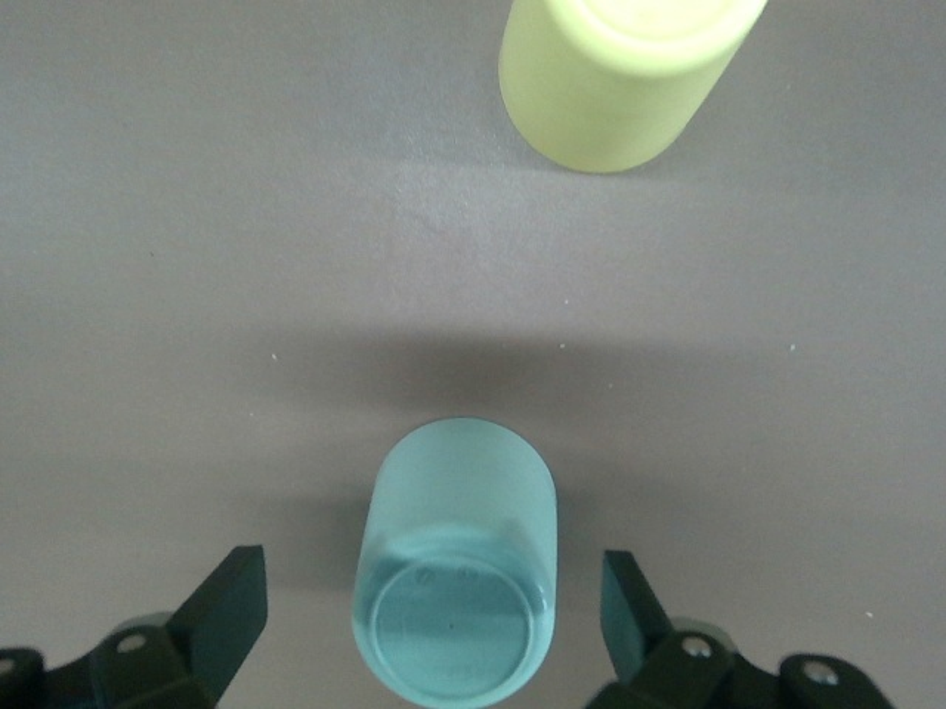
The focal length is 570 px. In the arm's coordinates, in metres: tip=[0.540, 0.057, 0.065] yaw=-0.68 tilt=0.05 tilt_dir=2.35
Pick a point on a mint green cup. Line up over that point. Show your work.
Mint green cup: at (456, 569)
Going straight down, the gripper lands at: (439, 564)
Gap right in the image ≈ 0.006 m
Gap up in the image ≈ 0.006 m
Image right, in the arm's axes = (cos(yaw), sin(yaw)) = (cos(-0.68), sin(-0.68)) = (0.778, -0.629)
Image up, in the arm's axes = (-sin(yaw), cos(yaw)) = (0.629, 0.778)
Move = gap right * image right + gap up * image up = 0.006 * (0.778, -0.629) + 0.006 * (0.629, 0.778) = (0.008, 0.001) m
Target = tip + move = (0.540, 0.057) + (0.008, 0.001) = (0.548, 0.058) m
Distance to move = sqrt(0.008^2 + 0.001^2) = 0.008 m
Lined up before moving (within 0.02 m)? 0.008 < 0.02, so yes
